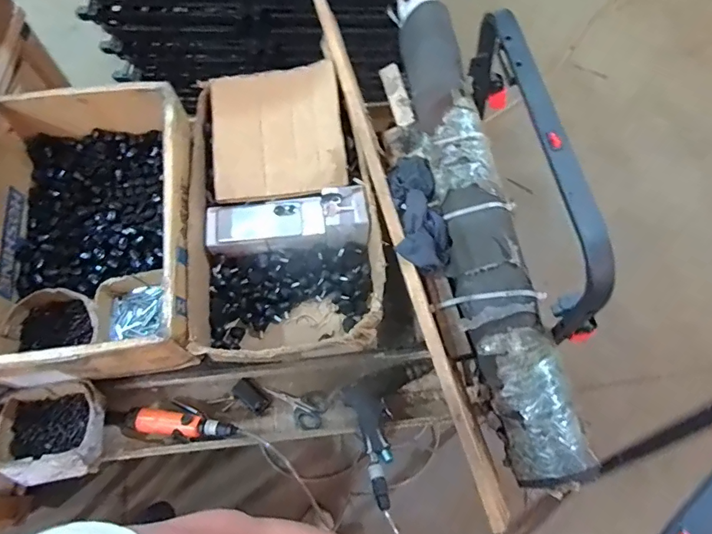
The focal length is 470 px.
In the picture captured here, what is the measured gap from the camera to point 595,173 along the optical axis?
6.681 ft

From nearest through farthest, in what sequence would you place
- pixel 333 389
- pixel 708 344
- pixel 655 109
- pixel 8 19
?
1. pixel 333 389
2. pixel 8 19
3. pixel 708 344
4. pixel 655 109

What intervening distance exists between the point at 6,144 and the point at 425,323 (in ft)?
2.79

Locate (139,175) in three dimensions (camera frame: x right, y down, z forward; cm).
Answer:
(-46.2, -19.5, 99.2)

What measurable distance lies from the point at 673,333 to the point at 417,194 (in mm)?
1538

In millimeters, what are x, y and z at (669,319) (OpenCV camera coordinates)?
(1202, 200, 1833)

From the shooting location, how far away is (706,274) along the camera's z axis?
1.78 metres

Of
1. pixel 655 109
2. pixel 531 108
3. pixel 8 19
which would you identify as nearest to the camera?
pixel 531 108

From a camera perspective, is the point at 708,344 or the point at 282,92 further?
the point at 708,344

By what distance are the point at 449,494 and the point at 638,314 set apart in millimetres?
1107

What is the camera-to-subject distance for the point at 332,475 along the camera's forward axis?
142.7 centimetres

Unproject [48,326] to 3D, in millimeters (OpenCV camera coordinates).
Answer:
(-559, 107, 841)

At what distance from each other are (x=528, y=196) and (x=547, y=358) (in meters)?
1.31

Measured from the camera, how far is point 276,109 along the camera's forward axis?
3.045 ft

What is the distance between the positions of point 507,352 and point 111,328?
2.225 feet

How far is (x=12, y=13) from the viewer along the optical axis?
1.19 metres

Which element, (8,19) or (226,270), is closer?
(226,270)

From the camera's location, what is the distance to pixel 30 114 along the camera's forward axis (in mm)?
887

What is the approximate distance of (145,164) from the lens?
1.00 m

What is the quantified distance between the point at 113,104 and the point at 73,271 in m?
0.34

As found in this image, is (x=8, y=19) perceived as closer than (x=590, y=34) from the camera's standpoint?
Yes

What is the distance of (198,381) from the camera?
911 mm

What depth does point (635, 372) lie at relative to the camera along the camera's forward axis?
185.0cm
